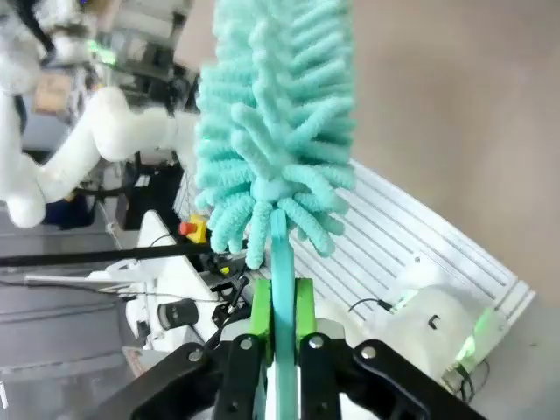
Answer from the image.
how far away is pixel (64, 236) from the camera in this shot
Report lengths in cm.
Answer: 333.0 cm.
Give me the direct distance from pixel (515, 377) to pixel (441, 49). Report lengths in cm.
Answer: 59.0 cm.
From the camera's point of view, is pixel (227, 96) or pixel (67, 110) farther away?
Answer: Pixel (67, 110).
Distance of pixel (441, 49) from the lens (cm)?
Answer: 38.8 cm.
Between pixel (180, 17) and pixel (515, 377), which is at greater depth?
Answer: Pixel (180, 17).
